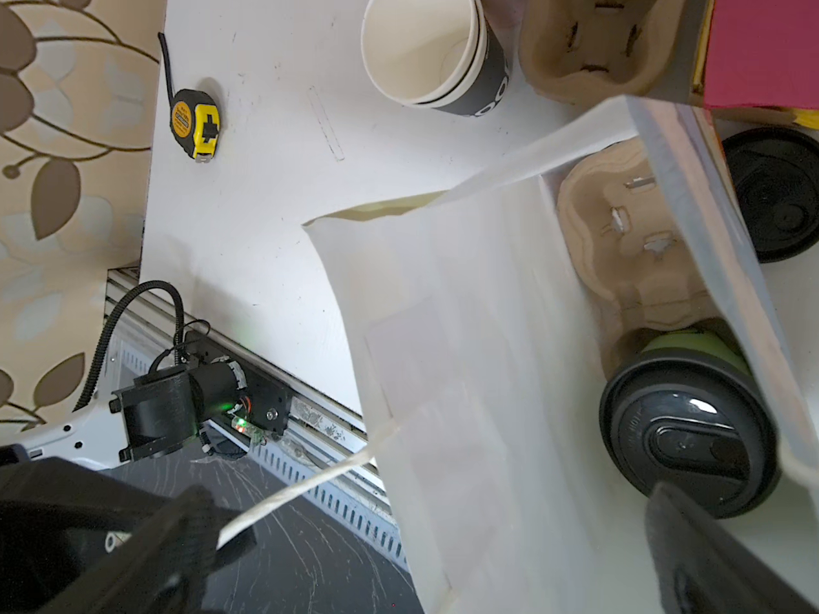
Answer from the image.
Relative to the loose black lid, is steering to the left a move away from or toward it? Away from
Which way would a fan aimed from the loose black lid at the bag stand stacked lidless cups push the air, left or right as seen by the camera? Left
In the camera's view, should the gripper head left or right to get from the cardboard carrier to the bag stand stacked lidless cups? Left
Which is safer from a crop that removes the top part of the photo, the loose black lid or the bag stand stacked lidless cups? The loose black lid
